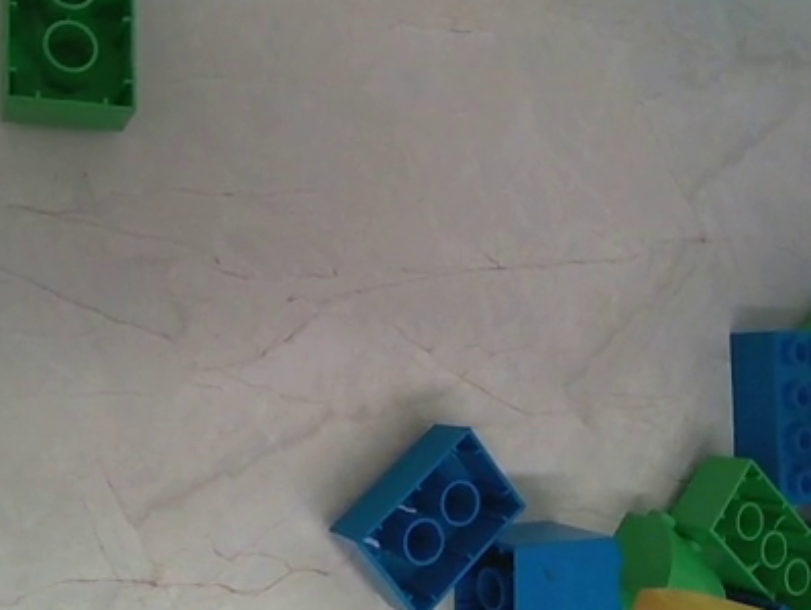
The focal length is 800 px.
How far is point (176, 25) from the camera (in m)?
0.23
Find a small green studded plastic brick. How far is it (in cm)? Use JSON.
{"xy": [746, 527], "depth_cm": 28.5}
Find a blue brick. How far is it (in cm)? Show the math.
Location: (433, 513)
Edge pixels: (371, 578), (490, 459)
Span in the image = sqrt((490 - 371)**2 + (578 - 459)**2) = 168 px
Physical span ~ 5.0 cm
Distance from the camera = focal length * physical span / span in the image = 800 * 5.0 / 168 = 23.8 cm
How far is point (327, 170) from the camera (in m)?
0.25
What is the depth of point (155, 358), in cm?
22.2
